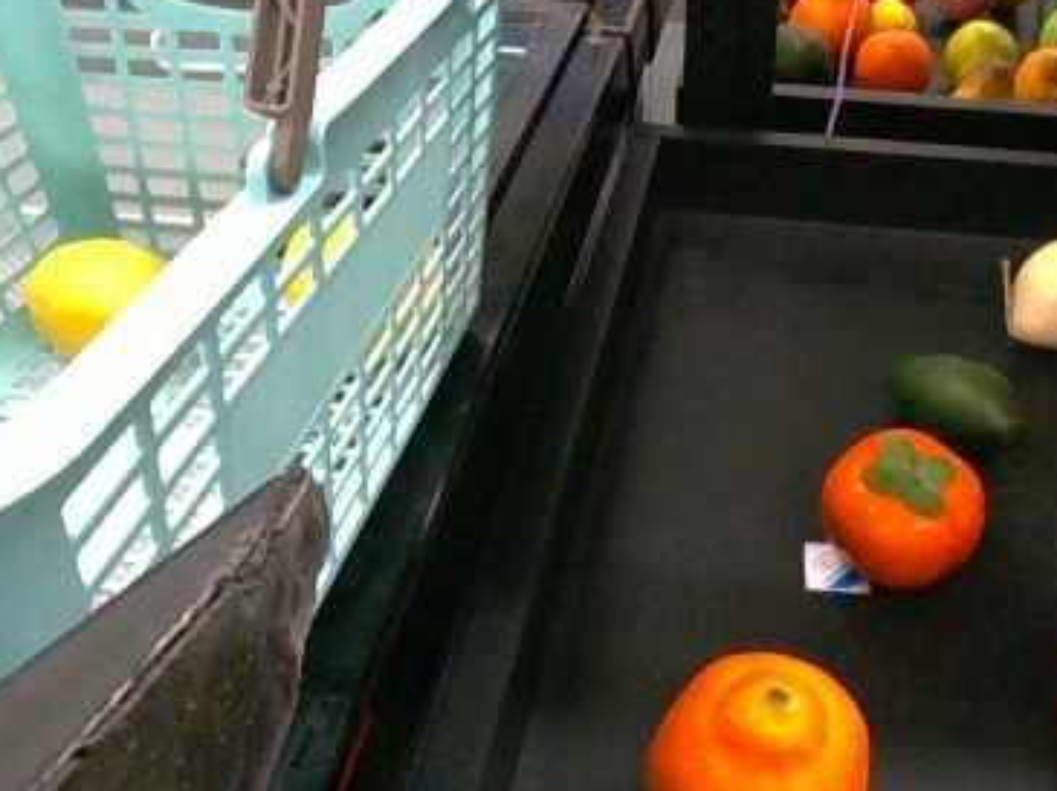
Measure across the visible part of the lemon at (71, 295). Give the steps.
Real size ≈ 5.2 cm
Edges: (38, 329), (126, 241)
Size in pixels = sqrt((126 - 38)^2 + (329 - 241)^2) = 124 px
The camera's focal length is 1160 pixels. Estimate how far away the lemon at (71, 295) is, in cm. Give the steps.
Distance = focal length * real size / size in pixels = 1160 * 5.2 / 124 = 48.6 cm
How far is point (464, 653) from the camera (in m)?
0.488
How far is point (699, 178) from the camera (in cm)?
95.4
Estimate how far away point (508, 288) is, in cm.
59.2
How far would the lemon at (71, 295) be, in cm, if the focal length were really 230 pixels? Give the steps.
Distance = focal length * real size / size in pixels = 230 * 5.2 / 124 = 9.6 cm
